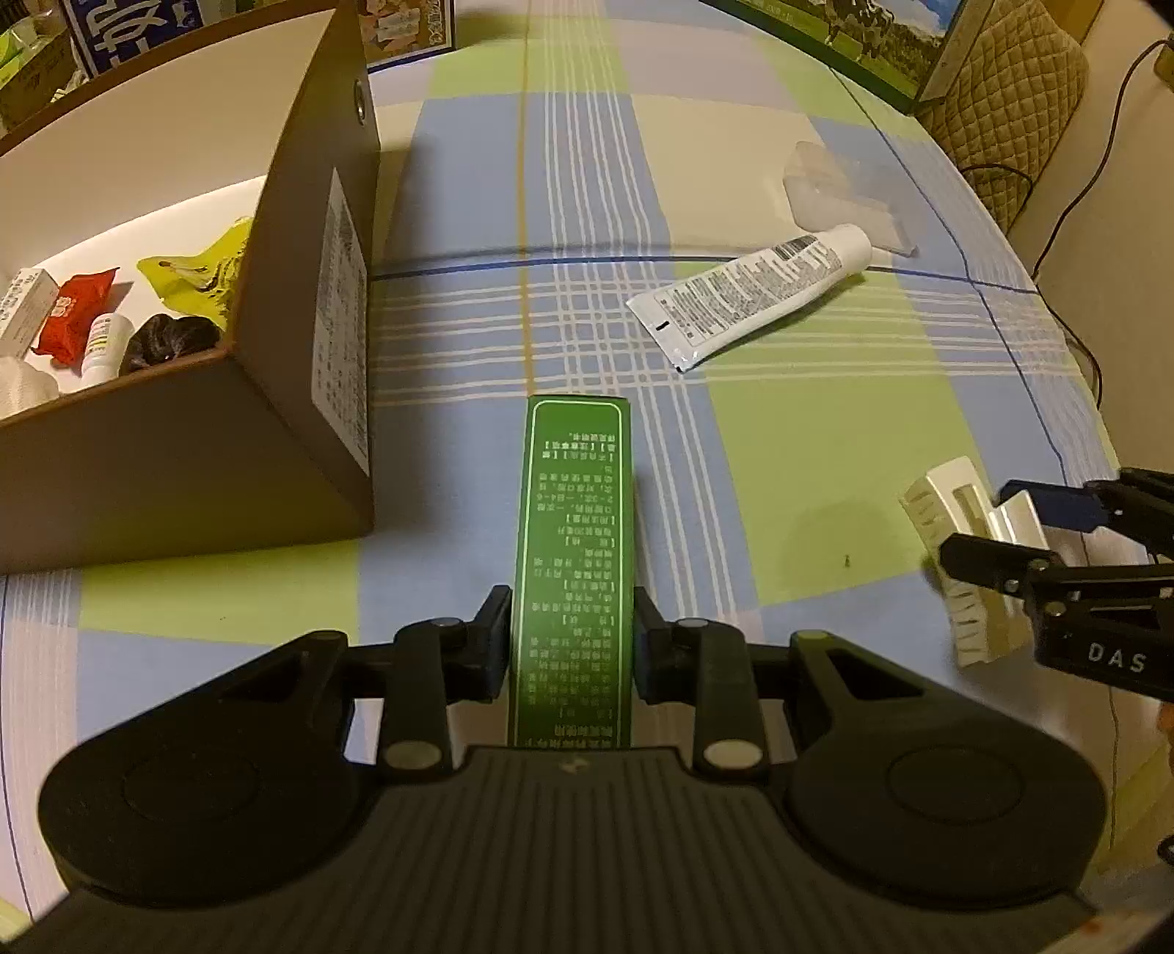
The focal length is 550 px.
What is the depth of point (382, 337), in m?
0.229
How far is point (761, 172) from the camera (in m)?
0.297
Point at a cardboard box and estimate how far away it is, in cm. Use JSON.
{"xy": [221, 448], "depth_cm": 11.3}
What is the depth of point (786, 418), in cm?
22.4
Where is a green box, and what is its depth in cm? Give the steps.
Location: (572, 594)
Edge pixels: (516, 570), (633, 573)
Apparent span = sqrt((633 - 516)**2 + (573 - 570)**2) = 117 px
True span ~ 3.0 cm
Distance from the camera = focal length * true span / apparent span = 550 * 3.0 / 117 = 14.1 cm
